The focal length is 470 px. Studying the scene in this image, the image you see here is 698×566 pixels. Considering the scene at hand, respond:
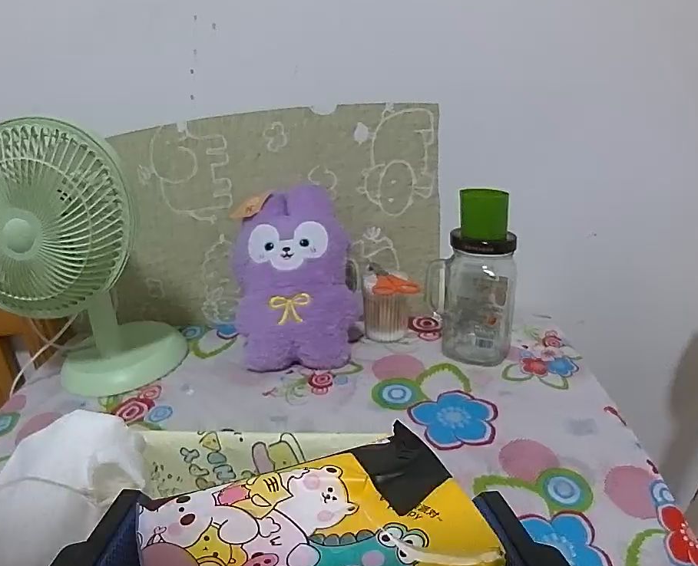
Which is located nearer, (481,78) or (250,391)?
(250,391)

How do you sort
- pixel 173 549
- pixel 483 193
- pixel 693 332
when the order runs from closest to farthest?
pixel 173 549 < pixel 483 193 < pixel 693 332

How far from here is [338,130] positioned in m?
0.57

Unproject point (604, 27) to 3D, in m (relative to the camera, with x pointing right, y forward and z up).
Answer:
(0.346, 0.507, 0.364)

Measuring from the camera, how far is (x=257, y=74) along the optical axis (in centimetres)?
54.6

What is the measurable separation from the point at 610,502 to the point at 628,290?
424 mm

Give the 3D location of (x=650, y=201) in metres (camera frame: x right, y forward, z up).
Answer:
(0.437, 0.583, 0.139)

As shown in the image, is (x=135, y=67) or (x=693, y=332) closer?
(x=135, y=67)

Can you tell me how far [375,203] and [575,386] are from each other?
0.33 metres

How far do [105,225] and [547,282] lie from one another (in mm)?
555

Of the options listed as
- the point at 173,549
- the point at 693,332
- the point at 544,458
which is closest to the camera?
the point at 173,549

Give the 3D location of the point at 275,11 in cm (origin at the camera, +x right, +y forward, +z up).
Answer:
(-8.2, 51.7, 34.4)

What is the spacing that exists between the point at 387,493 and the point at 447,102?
548 mm

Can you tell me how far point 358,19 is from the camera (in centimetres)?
52.2

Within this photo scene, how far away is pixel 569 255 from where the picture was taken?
61.4 cm

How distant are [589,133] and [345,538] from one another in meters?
0.63

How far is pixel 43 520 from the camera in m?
0.10

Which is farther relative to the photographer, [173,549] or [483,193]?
[483,193]

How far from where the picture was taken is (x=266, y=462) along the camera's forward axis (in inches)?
9.86

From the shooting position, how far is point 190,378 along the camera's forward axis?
50.8 cm

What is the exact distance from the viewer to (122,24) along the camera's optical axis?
51.1 centimetres

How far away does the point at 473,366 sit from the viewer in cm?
50.8

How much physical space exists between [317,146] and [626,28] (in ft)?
1.54
